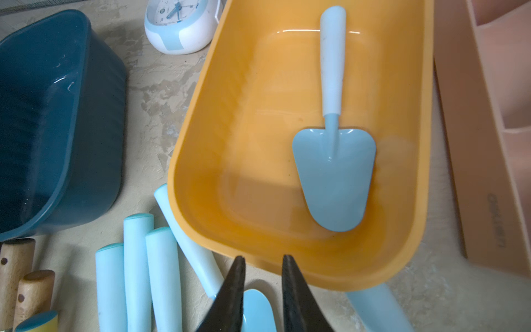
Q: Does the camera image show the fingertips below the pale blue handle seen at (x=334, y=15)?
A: Yes
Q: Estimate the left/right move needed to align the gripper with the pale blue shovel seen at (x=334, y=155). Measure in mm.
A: 65 millimeters right
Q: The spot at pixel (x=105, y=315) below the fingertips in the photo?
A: Yes
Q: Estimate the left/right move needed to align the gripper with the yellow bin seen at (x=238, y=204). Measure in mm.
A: 25 millimeters left
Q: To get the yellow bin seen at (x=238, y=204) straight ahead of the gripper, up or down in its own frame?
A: Down
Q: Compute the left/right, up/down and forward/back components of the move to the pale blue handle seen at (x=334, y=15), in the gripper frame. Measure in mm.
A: 70 millimeters right, 129 millimeters up, 165 millimeters forward
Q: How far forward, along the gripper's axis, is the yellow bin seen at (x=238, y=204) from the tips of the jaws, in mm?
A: 87 millimeters
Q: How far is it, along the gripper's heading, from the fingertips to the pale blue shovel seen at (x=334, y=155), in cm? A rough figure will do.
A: 10 centimeters
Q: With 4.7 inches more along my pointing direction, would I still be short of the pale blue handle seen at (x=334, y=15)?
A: Yes
